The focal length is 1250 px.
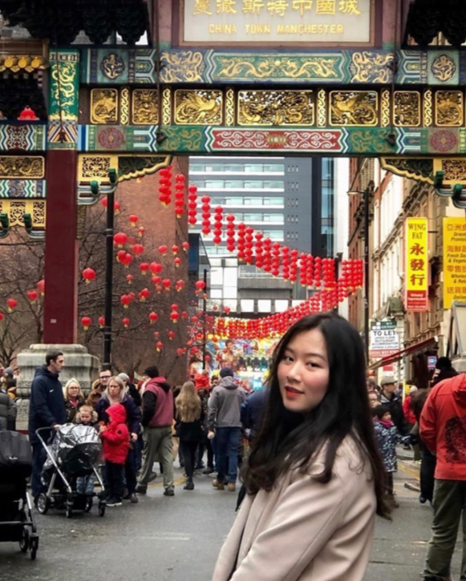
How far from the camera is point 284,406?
12.5 feet

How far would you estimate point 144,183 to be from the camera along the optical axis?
68458 millimetres

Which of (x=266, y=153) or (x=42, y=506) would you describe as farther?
(x=266, y=153)

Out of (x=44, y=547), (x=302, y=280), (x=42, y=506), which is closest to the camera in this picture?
(x=44, y=547)

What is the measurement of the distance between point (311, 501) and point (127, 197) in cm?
6348

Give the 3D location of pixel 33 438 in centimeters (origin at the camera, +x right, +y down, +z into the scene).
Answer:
(-246, 183, 1538)

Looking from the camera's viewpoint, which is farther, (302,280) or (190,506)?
(302,280)

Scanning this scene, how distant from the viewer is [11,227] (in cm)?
2077

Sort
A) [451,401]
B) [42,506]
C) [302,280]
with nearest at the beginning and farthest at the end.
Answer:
[451,401]
[42,506]
[302,280]

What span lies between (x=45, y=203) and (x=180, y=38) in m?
3.45

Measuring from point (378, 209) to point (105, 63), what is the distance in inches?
1828

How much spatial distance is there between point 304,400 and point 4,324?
142ft

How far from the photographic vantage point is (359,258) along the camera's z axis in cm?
7610

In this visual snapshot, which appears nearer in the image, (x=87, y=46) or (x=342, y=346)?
(x=342, y=346)

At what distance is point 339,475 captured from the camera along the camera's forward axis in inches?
139

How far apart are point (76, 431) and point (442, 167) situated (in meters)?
8.38

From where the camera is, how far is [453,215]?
4114 centimetres

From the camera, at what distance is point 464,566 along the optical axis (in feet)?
29.4

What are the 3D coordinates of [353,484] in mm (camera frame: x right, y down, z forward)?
(339, 547, 3541)

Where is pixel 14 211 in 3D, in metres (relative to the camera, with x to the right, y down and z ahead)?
(-3.58, -1.30, 20.40)

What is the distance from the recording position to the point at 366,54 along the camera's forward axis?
2002cm

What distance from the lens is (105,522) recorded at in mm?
14578

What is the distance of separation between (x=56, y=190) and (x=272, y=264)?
18705mm
